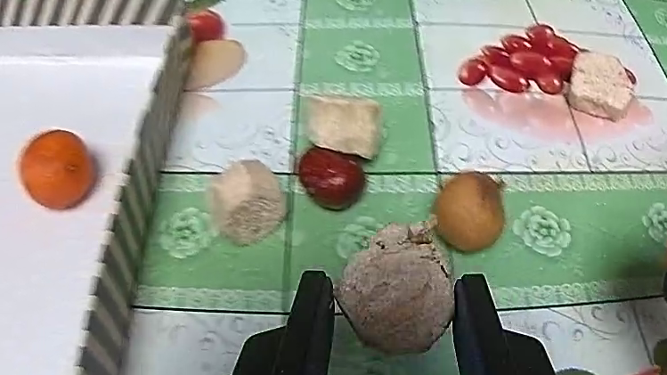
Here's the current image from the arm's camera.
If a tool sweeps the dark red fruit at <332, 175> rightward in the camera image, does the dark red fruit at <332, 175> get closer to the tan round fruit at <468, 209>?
yes
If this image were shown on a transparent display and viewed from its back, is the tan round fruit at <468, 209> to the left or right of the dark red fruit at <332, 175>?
left
